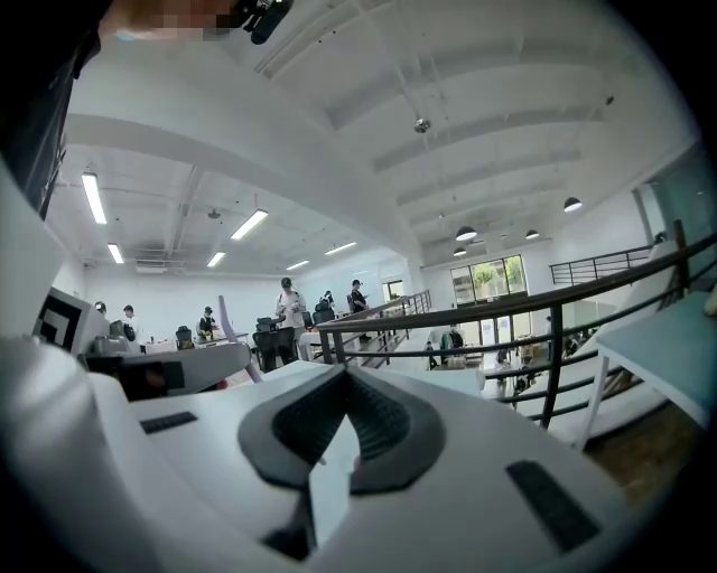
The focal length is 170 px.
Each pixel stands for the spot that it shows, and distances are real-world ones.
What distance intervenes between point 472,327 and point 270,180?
810.5cm

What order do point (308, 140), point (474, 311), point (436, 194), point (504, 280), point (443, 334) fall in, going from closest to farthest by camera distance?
1. point (474, 311)
2. point (308, 140)
3. point (436, 194)
4. point (504, 280)
5. point (443, 334)

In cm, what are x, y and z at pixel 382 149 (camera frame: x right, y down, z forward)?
(55.0, -236.5, 243.4)

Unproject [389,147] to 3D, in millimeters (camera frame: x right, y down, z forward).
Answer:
(663, -2394, 2397)

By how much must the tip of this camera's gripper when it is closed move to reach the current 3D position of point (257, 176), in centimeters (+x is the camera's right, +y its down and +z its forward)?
(-65.8, -83.6, 88.5)

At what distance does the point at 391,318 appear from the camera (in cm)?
98.4

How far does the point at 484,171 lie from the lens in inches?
114.03

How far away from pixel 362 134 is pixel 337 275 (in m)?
4.37

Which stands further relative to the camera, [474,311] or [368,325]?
[368,325]

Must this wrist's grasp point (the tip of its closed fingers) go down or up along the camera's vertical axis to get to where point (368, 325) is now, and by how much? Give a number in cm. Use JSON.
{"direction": "down", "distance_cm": 19.3}

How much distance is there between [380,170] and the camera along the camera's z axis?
9.362 ft

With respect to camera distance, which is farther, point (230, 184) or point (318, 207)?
point (230, 184)

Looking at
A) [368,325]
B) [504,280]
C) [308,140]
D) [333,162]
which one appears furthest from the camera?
[504,280]

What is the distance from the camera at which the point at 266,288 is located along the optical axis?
6.35m

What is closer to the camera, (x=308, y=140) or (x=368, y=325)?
(x=368, y=325)

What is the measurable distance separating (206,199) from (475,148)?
5.33 meters

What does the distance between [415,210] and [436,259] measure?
2072 mm

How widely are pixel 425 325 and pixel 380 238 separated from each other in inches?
88.52

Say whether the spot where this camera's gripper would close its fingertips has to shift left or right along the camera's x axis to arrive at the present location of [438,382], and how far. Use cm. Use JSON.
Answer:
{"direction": "right", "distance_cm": 38.4}

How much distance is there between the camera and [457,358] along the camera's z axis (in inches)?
229.67

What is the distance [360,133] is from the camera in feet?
6.76

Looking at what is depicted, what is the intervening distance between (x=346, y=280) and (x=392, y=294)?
1.63 metres

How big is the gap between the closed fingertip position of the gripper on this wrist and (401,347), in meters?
3.03

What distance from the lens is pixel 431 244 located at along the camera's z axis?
5738mm

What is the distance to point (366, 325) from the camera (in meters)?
1.05

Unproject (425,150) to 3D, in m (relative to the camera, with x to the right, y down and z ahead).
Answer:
(1.338, -2.444, 2.424)

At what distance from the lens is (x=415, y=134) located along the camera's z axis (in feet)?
6.99
